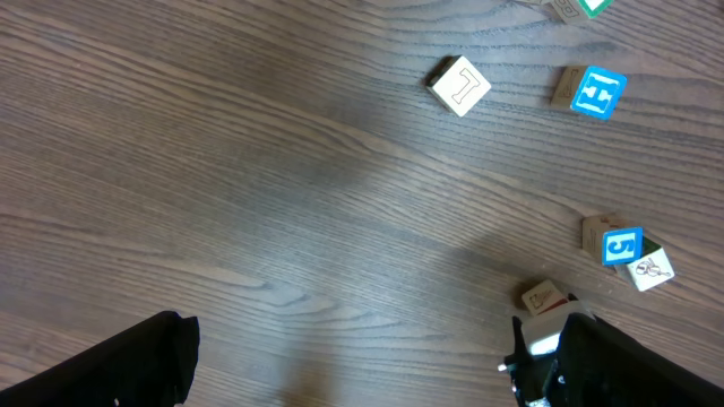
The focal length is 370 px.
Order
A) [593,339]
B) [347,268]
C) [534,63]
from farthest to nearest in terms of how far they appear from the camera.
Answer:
[347,268]
[534,63]
[593,339]

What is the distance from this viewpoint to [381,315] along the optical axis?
35.5cm

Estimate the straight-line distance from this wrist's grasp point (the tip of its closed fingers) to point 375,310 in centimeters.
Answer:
26.6

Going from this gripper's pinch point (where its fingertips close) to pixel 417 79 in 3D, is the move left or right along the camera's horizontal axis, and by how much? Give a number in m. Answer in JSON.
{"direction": "right", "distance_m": 0.043}

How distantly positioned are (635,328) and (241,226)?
0.388 meters

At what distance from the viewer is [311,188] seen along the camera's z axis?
311mm

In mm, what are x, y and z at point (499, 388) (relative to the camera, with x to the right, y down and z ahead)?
(143, 193, 383)

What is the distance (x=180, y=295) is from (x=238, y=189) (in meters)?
0.127

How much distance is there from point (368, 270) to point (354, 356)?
0.330 ft

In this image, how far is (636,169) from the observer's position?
30.2 cm

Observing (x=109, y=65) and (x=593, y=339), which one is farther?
(x=109, y=65)

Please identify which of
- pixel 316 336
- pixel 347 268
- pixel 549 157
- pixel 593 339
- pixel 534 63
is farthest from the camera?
pixel 316 336

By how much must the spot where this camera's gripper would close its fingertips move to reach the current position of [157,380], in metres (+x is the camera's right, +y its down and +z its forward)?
(-0.046, 0.006, -0.013)

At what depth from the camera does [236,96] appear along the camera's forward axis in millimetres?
286

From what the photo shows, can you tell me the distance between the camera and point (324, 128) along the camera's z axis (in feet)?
0.965

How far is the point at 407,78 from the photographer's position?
0.920ft

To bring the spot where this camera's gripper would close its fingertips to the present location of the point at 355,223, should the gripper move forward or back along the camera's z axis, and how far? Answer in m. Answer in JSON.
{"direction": "forward", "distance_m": 0.226}

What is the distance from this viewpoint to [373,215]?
31.9 centimetres

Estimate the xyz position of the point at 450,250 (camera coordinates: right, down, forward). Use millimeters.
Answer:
(78, 41, 329)

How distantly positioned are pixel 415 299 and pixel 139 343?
0.966ft

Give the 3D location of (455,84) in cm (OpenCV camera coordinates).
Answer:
(6.3, -8.3, 25.2)

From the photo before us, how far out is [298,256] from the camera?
333 millimetres

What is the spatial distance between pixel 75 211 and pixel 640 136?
482 millimetres

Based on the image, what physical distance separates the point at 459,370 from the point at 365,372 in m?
0.096

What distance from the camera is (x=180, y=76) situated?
0.282 metres

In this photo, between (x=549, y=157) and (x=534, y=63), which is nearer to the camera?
(x=534, y=63)

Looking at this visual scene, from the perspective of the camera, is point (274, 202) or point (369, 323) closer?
point (274, 202)
